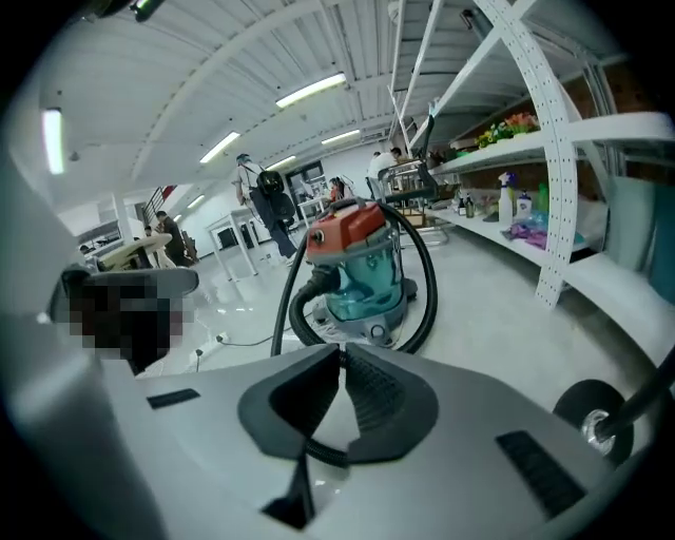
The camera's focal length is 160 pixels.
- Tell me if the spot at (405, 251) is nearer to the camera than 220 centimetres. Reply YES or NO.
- YES
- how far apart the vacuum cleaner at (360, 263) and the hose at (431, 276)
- 28.5 centimetres
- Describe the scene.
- A wide-angle view shows a bright indoor space with a shiny pale floor, white shelving on the right and strip lights on the ceiling. A vacuum cleaner with a red top stands just beyond the gripper's jaws. Several people are in the background among tables and chairs.
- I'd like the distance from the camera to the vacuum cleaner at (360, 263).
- 44.3 centimetres
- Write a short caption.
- A gripper's view of a busy workshop
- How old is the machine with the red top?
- Can't tell from a photo.
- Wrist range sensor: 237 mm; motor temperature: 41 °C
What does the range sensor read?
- The wrist range sensor reads 237 mm.
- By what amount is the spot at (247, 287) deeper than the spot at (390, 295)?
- 94.0 centimetres
